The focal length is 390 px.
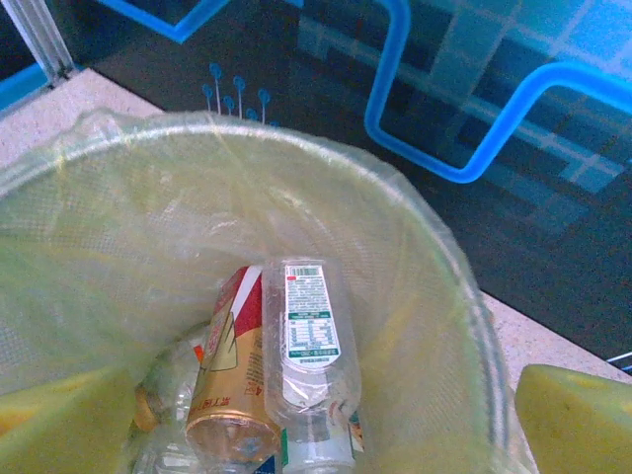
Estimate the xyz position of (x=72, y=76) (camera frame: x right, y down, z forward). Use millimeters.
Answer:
(-410, -275, 640)

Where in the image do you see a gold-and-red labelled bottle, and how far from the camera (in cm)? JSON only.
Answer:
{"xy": [233, 385], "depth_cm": 25.0}

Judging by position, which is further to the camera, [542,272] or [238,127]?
[542,272]

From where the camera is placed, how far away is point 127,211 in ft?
0.857

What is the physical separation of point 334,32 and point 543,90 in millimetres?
186

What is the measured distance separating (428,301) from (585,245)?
272mm

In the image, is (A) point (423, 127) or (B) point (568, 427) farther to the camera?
(A) point (423, 127)

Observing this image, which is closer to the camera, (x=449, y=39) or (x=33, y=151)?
(x=33, y=151)

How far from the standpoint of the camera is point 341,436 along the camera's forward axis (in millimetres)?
208

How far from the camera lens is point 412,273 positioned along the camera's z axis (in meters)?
0.205

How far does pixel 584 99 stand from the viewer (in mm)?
284

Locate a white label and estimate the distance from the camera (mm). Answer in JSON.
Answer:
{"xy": [310, 355], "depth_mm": 228}

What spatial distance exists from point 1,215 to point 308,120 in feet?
1.069

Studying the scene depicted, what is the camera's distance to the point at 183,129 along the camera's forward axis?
0.226 metres

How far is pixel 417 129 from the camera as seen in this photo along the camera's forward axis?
0.382m

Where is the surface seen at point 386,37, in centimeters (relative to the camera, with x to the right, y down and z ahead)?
(6.0, -17.6, 33.1)

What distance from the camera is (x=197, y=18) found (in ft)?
1.407

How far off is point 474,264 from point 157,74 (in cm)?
50.3

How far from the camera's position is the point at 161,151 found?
0.768 feet
